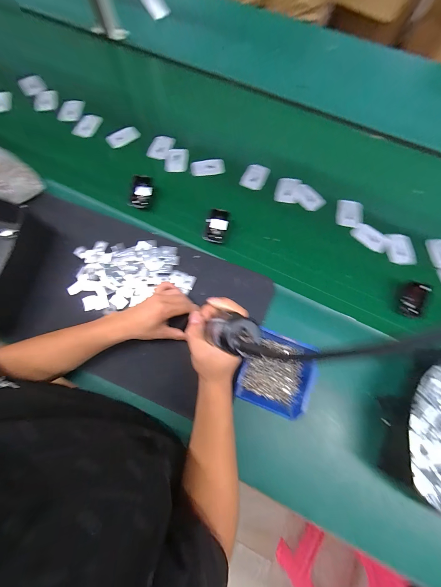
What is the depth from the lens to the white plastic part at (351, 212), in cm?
54.2
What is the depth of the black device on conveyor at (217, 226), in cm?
50.6
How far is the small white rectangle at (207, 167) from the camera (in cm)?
57.6
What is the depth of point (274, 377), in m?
0.383
